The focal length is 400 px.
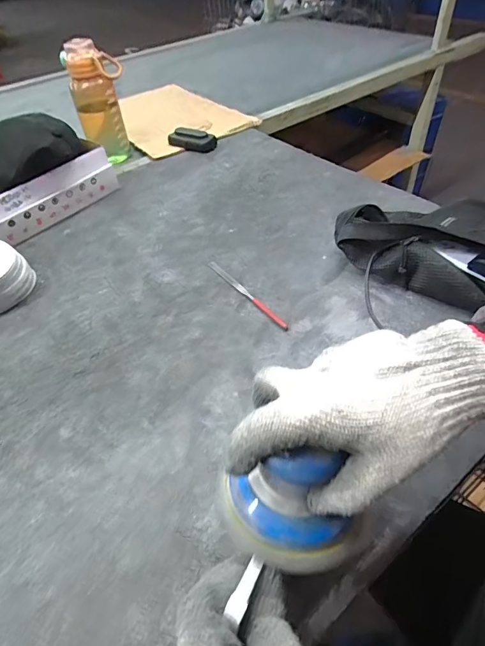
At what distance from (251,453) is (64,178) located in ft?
2.11

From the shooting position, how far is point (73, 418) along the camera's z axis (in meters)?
0.44

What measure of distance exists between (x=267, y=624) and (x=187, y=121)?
1.03 m

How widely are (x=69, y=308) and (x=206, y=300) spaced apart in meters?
0.19

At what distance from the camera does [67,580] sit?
0.33m

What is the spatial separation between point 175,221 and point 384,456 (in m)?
0.56

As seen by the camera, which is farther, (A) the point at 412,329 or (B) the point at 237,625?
(A) the point at 412,329

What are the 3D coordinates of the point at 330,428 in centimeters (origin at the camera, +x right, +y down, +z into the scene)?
(5.3, 6.4, 24.1)

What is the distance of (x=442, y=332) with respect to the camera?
0.27 m

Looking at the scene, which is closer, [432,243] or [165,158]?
[432,243]

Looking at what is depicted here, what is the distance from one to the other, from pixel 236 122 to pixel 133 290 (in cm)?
60.4

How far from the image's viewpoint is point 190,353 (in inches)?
19.11

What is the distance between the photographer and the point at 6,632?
0.31 meters

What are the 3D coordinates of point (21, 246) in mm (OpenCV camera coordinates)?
(-372, -128, 673)

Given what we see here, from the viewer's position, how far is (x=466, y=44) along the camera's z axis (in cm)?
139.6

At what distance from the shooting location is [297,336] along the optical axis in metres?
0.50

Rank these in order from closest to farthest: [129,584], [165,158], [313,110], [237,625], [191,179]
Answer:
1. [237,625]
2. [129,584]
3. [191,179]
4. [165,158]
5. [313,110]

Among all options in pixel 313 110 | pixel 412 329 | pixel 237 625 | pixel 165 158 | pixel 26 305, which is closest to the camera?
pixel 237 625

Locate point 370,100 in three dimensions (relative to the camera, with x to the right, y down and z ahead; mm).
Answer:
(504, -876, 1576)

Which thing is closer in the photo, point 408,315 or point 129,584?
point 129,584

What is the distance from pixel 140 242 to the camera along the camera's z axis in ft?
2.17

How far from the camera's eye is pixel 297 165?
80.0 centimetres

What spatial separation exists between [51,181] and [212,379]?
476mm
